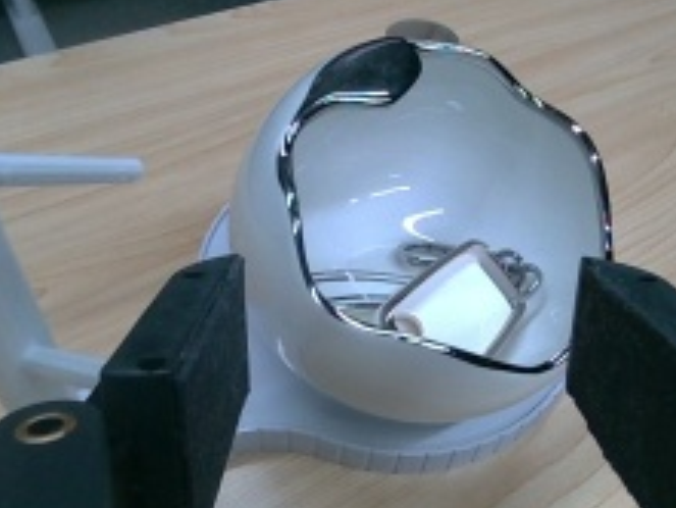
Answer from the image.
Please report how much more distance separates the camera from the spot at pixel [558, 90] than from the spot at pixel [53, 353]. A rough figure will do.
251 mm.
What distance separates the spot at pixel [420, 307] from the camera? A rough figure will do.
237 mm.
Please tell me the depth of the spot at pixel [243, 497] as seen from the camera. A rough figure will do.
235 mm.
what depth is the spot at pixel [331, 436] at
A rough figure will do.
239 mm.
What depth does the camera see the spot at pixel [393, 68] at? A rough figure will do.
209 mm.
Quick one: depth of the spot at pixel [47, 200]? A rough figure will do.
320 mm.
